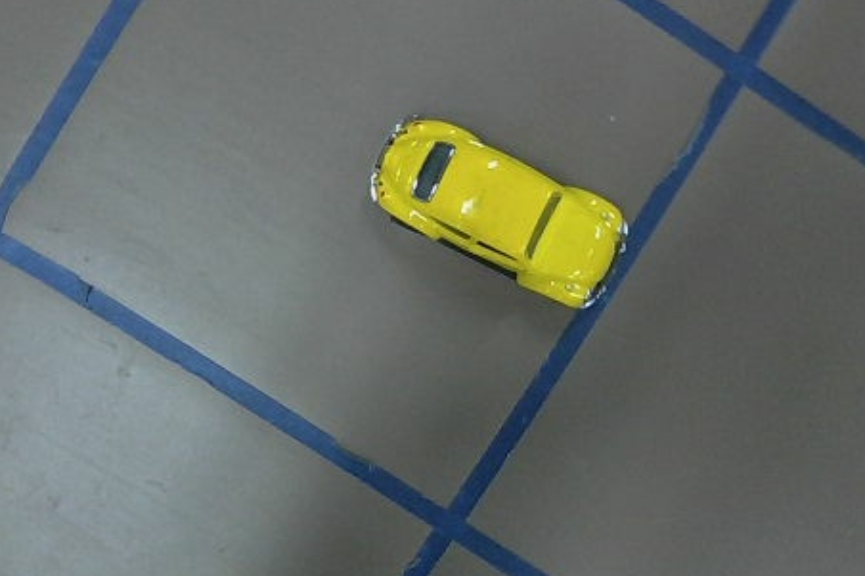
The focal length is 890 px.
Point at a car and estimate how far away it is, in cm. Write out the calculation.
Position in the image: (554, 234)
Opposite edges: (382, 151), (611, 266)
Apparent size = √((611 − 382)² + (266 − 151)²) = 256 px
Physical size ≈ 10.9 cm
Depth = focal length × physical size ÷ apparent size = 890 × 10.9 ÷ 256 = 37.9 cm
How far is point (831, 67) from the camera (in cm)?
39.5
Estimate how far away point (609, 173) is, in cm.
39.5
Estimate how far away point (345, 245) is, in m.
0.392
